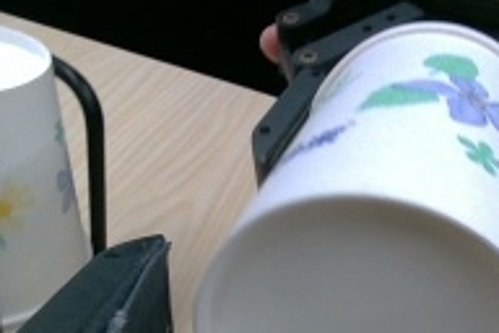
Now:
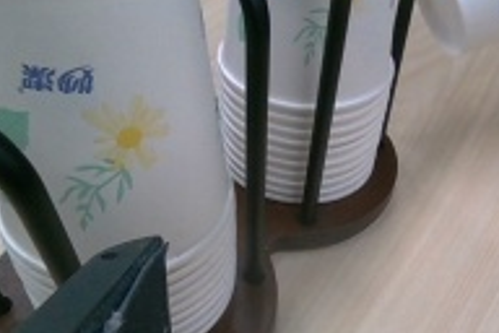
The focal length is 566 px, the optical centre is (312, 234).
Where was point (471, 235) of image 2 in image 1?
out of view
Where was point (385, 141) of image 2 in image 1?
hidden
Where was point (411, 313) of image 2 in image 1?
out of view
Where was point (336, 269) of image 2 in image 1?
out of view
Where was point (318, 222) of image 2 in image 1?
out of view
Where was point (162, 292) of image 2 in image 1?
on the gripper
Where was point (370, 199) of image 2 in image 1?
out of view
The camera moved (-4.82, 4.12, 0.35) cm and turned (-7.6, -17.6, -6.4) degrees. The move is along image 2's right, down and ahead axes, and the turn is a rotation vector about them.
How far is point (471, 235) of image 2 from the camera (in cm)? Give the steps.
In image 1: out of view, so can't triangulate
Depth by eye ≈ 26.1 cm
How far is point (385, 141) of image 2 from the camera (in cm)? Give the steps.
In image 1: hidden, so can't triangulate
Depth by eye ≈ 28.0 cm
